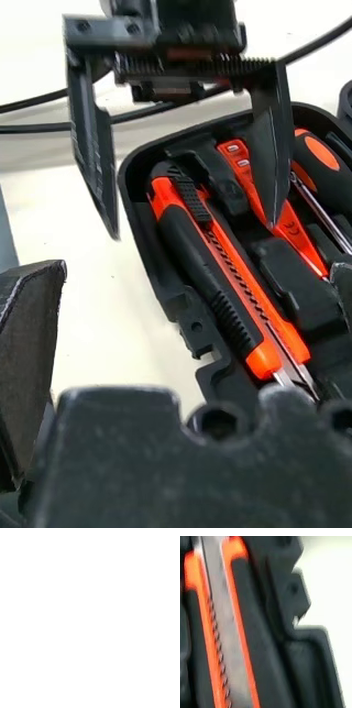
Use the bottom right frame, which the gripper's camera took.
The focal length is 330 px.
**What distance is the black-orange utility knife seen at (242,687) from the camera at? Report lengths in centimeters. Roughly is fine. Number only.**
12

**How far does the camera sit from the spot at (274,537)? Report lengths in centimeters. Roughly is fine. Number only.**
16

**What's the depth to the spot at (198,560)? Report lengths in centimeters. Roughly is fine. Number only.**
15

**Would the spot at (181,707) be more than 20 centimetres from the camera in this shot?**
No

